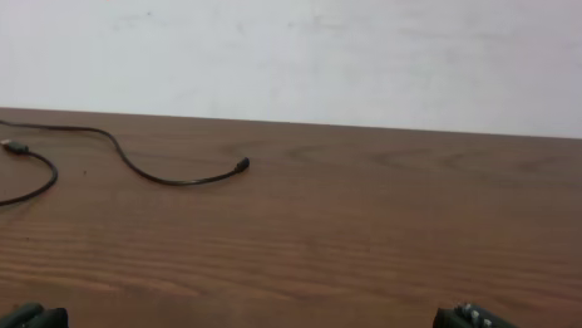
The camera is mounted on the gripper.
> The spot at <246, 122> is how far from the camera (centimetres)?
61.0cm
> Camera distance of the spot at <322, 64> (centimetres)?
58.7cm
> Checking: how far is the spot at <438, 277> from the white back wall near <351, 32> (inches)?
13.7in
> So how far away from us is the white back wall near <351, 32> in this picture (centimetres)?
57.0cm
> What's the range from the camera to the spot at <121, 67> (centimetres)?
56.6cm
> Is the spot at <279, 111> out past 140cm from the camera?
No
